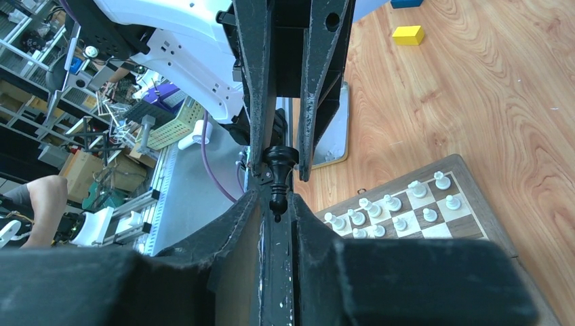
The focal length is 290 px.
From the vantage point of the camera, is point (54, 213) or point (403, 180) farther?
point (54, 213)

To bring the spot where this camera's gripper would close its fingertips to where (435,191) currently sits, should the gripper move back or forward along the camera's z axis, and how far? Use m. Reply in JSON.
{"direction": "forward", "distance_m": 0.236}

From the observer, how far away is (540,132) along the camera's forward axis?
1.193 ft

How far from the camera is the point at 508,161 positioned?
14.57 inches

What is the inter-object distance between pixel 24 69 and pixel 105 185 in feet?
5.618

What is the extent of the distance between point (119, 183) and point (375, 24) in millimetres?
2962

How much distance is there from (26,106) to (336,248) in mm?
4865

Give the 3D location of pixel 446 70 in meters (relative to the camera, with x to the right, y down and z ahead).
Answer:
(0.275, -0.154, 0.491)

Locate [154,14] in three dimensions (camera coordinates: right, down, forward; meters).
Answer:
(-0.149, -0.169, 0.333)

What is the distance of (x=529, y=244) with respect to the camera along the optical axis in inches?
12.63

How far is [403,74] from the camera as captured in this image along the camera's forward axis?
0.544 metres

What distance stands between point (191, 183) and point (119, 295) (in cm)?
84.7

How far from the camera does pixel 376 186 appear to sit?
1.544ft

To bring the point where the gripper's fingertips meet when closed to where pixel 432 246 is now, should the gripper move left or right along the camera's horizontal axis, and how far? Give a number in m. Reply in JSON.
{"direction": "right", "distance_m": 0.023}

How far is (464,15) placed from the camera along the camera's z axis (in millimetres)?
520

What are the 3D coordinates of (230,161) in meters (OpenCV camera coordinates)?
(-0.142, 0.002, 0.763)

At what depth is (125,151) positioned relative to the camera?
307.8 cm

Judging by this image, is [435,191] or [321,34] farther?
[435,191]

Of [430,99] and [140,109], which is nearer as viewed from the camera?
[430,99]

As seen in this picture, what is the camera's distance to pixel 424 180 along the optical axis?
0.401 meters

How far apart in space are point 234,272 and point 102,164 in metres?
3.782

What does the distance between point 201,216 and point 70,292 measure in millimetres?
736

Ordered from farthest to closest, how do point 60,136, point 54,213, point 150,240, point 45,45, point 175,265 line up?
1. point 60,136
2. point 45,45
3. point 54,213
4. point 150,240
5. point 175,265

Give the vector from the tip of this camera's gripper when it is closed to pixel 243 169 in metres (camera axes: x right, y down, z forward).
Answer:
(-0.095, 0.002, 0.560)

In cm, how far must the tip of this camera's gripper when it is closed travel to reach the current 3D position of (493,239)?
30.2

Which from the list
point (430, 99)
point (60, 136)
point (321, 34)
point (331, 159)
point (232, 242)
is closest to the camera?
point (232, 242)

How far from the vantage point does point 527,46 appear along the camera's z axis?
424 millimetres
